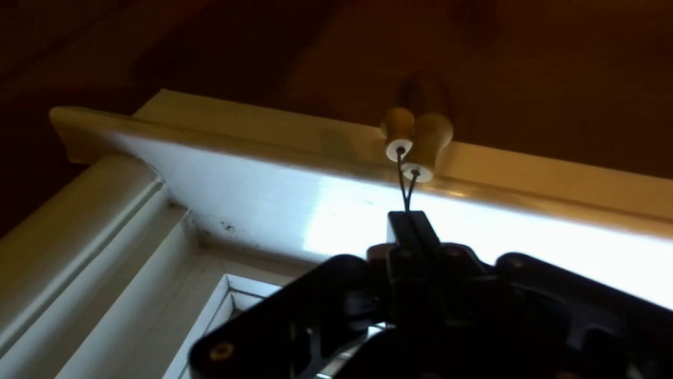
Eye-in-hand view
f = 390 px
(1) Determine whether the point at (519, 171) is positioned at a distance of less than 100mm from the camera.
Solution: no
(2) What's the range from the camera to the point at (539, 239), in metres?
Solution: 0.212m or so.
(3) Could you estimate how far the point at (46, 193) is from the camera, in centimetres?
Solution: The depth is 25.6cm.
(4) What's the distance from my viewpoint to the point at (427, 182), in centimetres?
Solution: It's roughly 20.9cm from the lens.
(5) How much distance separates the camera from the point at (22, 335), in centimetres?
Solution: That's 17.4cm.
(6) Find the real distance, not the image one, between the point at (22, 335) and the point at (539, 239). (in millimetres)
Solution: Somewhere around 258mm.
